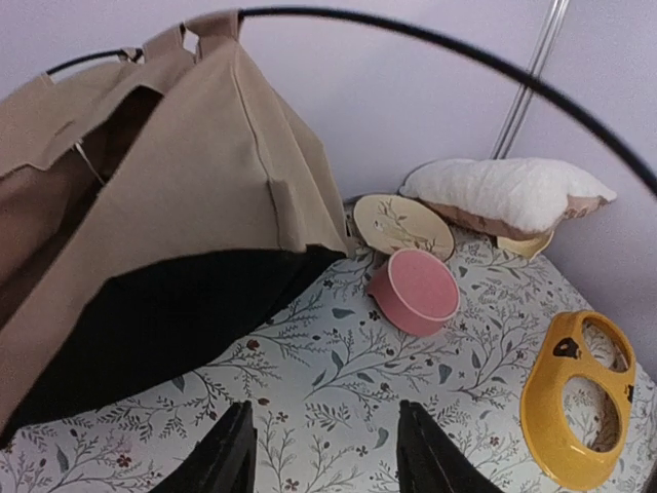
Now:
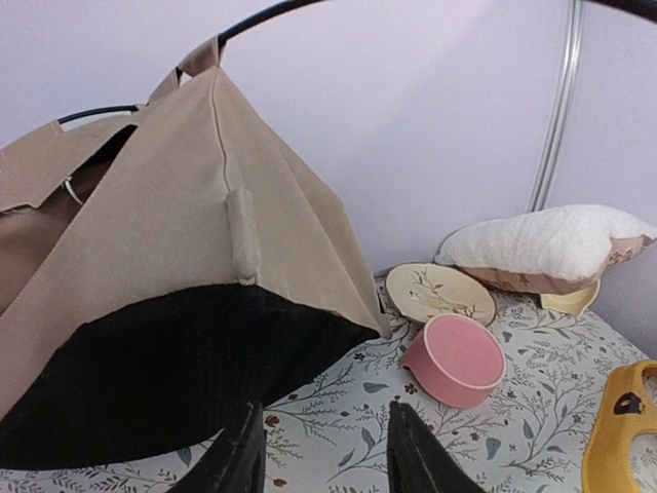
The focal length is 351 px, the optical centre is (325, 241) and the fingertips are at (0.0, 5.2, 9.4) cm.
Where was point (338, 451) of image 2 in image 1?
[311, 372]
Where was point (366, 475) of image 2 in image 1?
[337, 393]
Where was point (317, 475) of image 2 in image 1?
[295, 393]
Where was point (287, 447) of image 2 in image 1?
[268, 368]
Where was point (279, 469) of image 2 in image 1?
[262, 389]
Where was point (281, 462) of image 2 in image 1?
[263, 383]
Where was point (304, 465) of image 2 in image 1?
[283, 385]
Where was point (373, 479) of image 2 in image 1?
[342, 397]
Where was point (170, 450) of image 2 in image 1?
[167, 379]
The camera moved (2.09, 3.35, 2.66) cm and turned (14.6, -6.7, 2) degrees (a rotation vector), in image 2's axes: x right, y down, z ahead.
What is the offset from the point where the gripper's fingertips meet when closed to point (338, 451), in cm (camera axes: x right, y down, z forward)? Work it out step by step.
In image 1: (311, 372)
Lens distortion: too large to triangulate
Depth ≈ 31.1 cm
Right of the camera ≈ 1.3 cm
Down from the camera ≈ 21.2 cm
Offset = (right, down, depth) - fingertips = (1.3, 21.2, 31.1) - (0.0, 5.2, 9.4) = (1.3, 16.0, 21.7) cm
Between the fingers? no
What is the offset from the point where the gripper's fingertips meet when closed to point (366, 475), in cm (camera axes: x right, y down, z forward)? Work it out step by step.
In image 1: (337, 393)
Lens distortion: too large to triangulate
Depth ≈ 28.6 cm
Right of the camera ≈ 4.0 cm
Down from the camera ≈ 22.5 cm
Offset = (right, down, depth) - fingertips = (4.0, 22.5, 28.6) - (0.0, 5.2, 9.4) = (4.0, 17.3, 19.2) cm
Between the fingers? no
